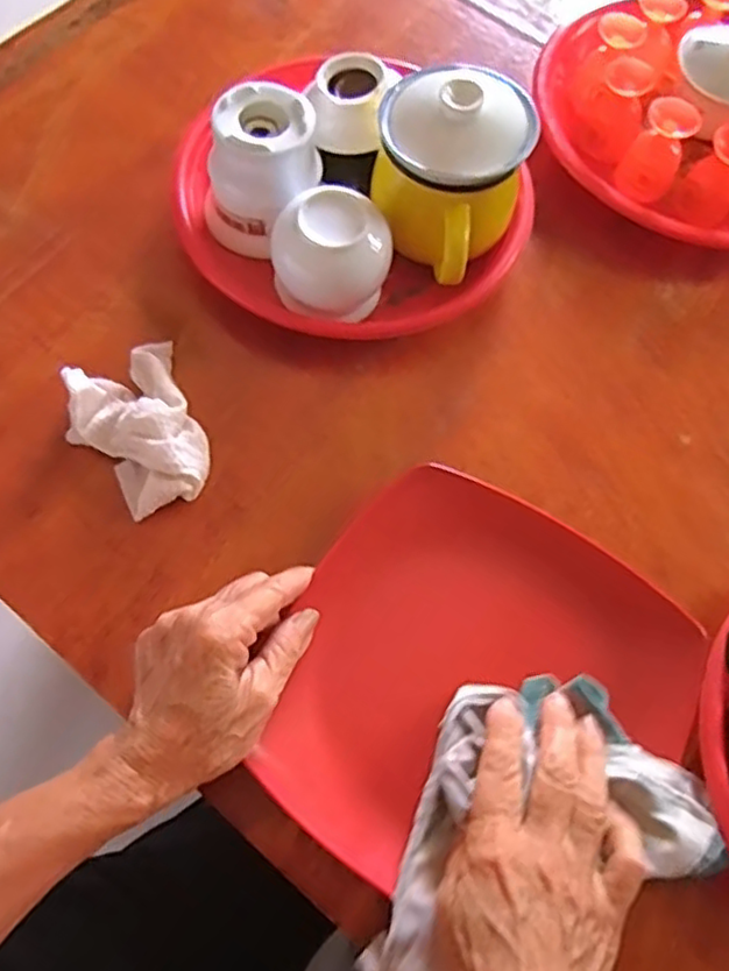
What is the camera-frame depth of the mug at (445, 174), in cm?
46.7
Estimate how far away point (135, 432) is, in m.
0.41
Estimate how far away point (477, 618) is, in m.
0.38
